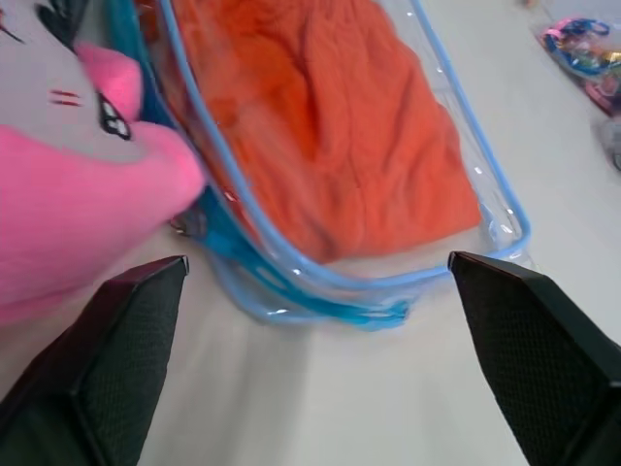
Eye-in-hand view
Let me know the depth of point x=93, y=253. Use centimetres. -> 8.3cm
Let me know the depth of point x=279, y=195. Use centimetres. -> 14.3cm
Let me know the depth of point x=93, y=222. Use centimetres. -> 7.9cm
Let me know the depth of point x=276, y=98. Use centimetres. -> 16.1cm
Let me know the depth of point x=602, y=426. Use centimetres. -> 5.6cm
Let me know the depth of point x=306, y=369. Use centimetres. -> 14.0cm
